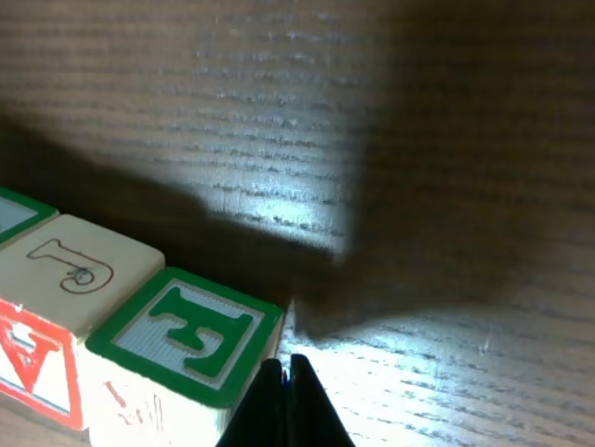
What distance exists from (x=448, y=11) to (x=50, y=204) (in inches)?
3.95

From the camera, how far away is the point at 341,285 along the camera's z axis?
9.8 centimetres

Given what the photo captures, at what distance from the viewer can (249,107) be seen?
0.294 feet

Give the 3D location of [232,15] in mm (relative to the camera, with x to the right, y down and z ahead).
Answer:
(-12, -39, 84)

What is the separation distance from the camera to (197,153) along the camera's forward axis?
9.6 cm

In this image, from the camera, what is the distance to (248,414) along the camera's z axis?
0.067 meters

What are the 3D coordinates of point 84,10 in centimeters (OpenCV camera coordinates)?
(-4.5, -4.5, 9.2)

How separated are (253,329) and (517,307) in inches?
2.08

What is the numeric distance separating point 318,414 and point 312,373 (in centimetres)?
1.6

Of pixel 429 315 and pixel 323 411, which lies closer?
pixel 323 411

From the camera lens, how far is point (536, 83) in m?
0.076

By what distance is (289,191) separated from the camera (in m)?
0.094

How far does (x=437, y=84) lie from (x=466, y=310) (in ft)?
0.147

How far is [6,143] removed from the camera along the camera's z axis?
4.28 inches

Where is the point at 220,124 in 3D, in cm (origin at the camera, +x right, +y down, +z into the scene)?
(-1.6, -2.1, 9.2)

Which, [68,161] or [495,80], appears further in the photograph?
[68,161]

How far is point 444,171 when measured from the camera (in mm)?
84

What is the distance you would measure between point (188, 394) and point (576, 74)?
85 mm

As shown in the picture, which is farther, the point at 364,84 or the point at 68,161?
the point at 68,161

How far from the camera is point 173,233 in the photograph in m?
0.104

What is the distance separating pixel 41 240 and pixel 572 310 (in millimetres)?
111
